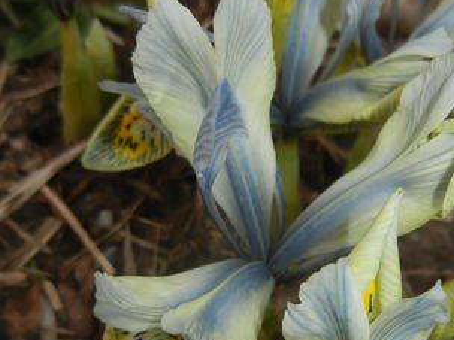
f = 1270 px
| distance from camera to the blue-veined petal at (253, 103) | 0.20 metres |
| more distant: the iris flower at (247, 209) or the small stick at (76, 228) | the small stick |
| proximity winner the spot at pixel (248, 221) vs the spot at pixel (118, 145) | the spot at pixel (248, 221) |
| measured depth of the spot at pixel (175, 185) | 0.27 metres |
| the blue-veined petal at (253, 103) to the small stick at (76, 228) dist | 0.07 metres |
